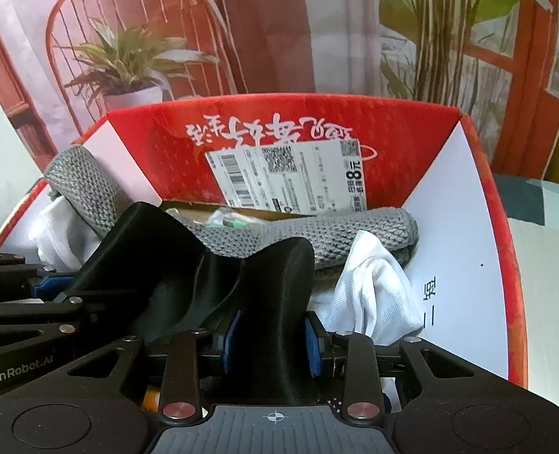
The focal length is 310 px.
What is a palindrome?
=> A palindrome is a word or phrase that reads the same forwards and backwards.
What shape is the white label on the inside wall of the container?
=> Roughly rectangular
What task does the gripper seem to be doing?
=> Handling cloth in a box
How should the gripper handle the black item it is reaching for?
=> Pinch a fold of it firmly and lift slowly so it doesn't drag other items along.
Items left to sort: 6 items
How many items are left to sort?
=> 6 items
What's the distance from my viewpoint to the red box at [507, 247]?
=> 101 millimetres.
